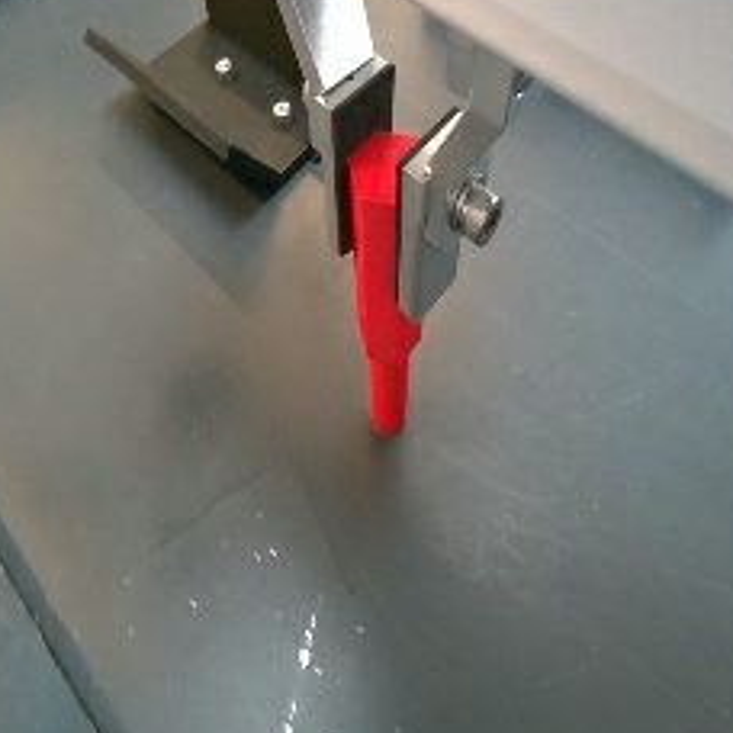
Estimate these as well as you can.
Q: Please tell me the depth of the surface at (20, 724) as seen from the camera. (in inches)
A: 5.8 inches
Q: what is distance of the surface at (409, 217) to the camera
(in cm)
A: 12.2 centimeters
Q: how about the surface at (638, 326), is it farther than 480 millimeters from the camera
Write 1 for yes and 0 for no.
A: 0
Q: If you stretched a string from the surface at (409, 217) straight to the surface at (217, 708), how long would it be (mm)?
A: 135 millimeters
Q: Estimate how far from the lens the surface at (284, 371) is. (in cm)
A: 21.9 centimeters
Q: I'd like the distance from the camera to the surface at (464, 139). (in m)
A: 0.109 meters
